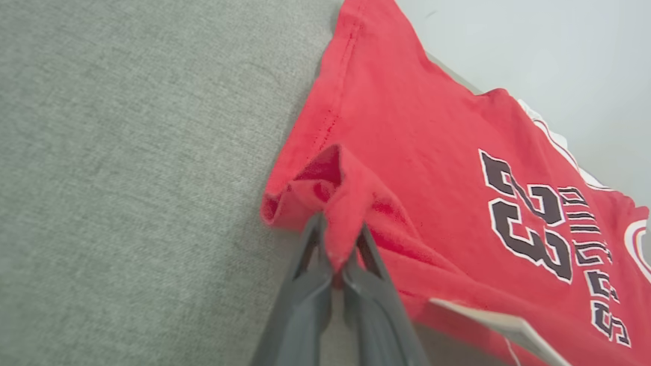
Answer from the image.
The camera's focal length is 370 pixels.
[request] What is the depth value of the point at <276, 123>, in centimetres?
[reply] Roughly 17.9 cm.
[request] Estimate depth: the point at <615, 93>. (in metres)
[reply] Roughly 0.650 m.
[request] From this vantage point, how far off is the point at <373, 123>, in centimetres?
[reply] Roughly 22.5 cm.
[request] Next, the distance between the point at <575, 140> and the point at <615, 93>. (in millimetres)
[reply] Roughly 104 mm.
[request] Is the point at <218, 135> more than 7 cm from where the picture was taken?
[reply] Yes.
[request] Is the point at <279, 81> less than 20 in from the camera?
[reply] Yes.
